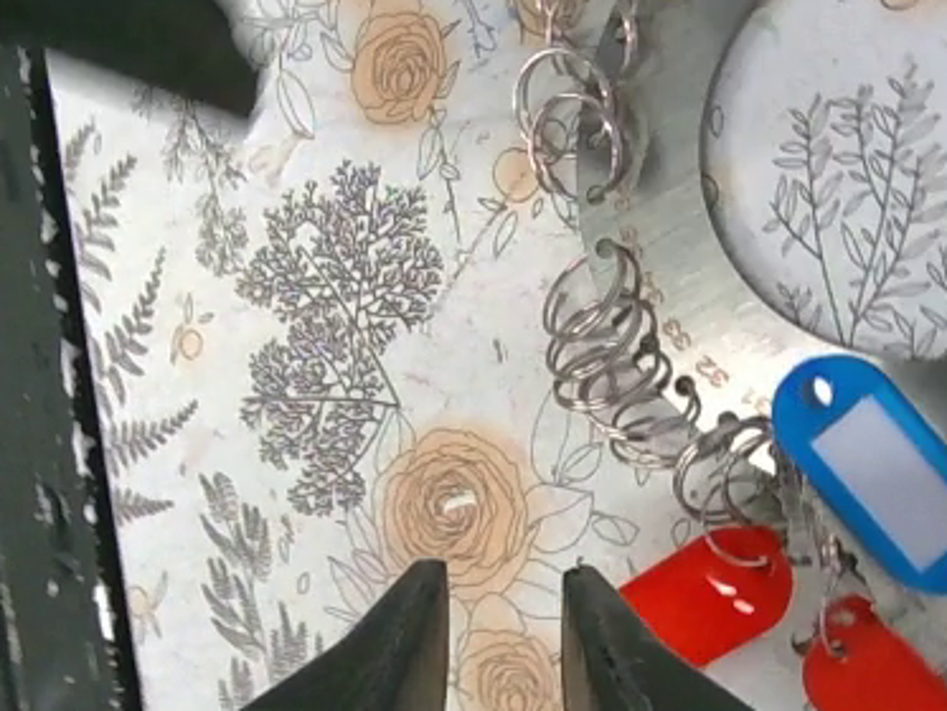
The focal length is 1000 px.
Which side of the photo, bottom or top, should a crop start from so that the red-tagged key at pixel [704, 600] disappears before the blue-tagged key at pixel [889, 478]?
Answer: Bottom
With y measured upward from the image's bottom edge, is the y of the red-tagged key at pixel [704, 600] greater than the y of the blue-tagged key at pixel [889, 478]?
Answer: No
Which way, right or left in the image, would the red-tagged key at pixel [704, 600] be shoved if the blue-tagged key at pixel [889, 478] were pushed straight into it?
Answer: Left
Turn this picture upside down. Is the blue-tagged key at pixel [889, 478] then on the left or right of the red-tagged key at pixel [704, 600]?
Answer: Left
